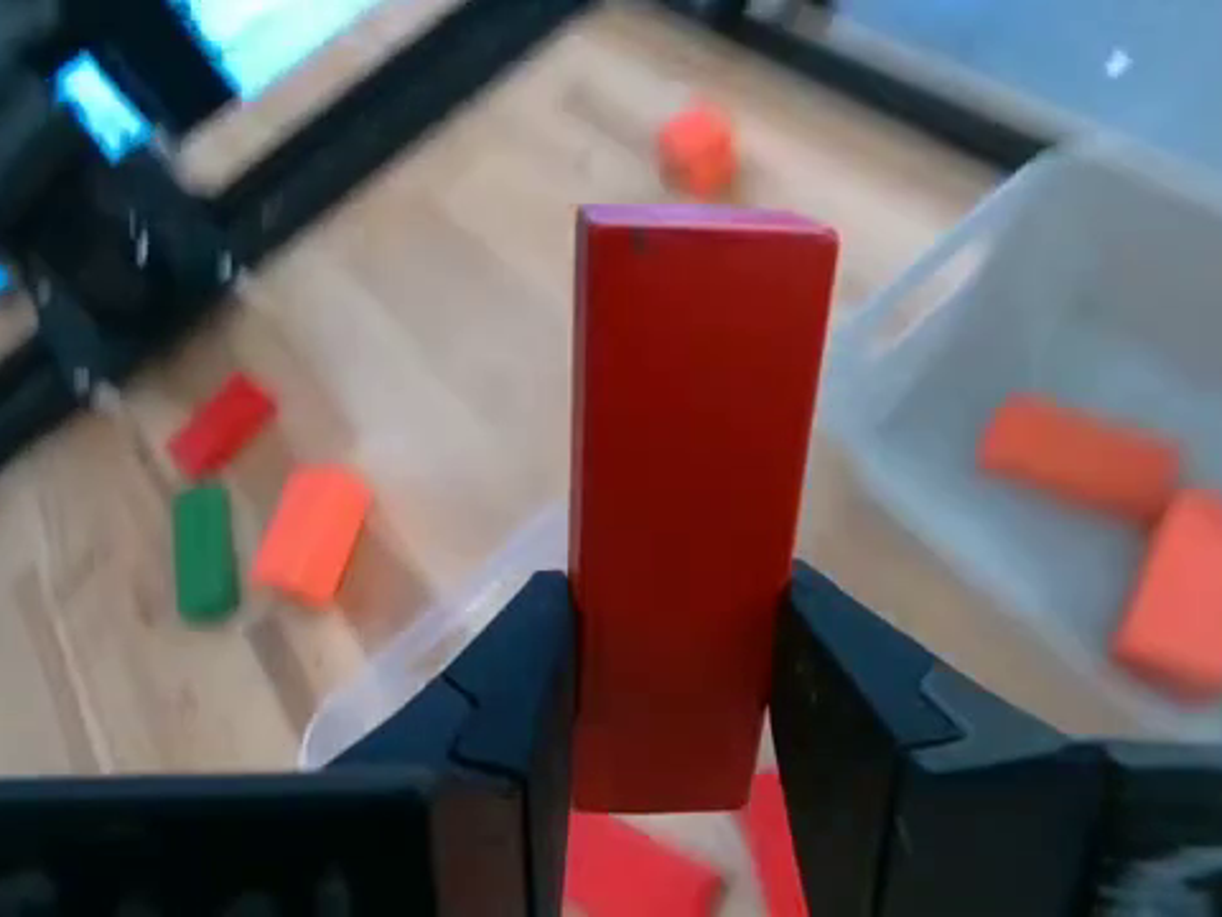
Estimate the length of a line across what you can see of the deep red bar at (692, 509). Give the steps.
Actual size ≈ 2.5 cm
Endpoints: (572, 507), (799, 512)
Apparent size = √((799 - 572)² + (512 - 507)²) = 227 px
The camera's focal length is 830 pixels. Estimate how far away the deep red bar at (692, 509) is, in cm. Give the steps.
Depth = focal length · actual size / apparent size = 830 · 2.5 / 227 = 9.1 cm
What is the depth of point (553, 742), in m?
0.07
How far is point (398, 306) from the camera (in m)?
0.47
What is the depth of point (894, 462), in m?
0.33
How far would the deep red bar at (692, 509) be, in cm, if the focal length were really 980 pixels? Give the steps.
Depth = focal length · actual size / apparent size = 980 · 2.5 / 227 = 10.8 cm
